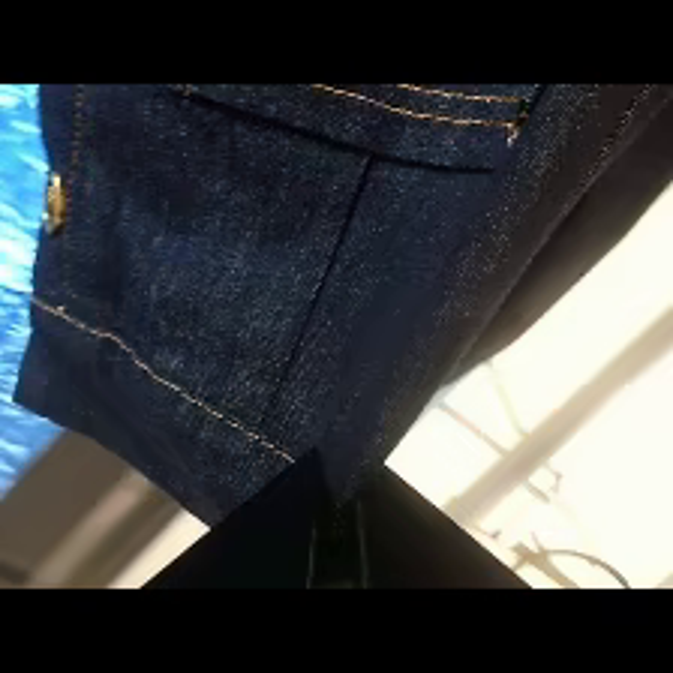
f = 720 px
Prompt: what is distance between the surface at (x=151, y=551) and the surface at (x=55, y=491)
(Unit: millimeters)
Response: Looks like 58 millimeters.

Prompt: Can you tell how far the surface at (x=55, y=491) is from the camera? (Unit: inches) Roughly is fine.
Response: About 14 inches from the camera.

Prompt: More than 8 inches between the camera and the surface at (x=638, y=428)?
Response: yes

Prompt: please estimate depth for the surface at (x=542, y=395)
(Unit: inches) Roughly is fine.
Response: I'd estimate 13 inches.

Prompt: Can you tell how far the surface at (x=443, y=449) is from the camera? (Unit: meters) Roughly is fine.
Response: Close to 0.33 meters.

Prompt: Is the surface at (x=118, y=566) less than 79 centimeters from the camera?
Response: yes

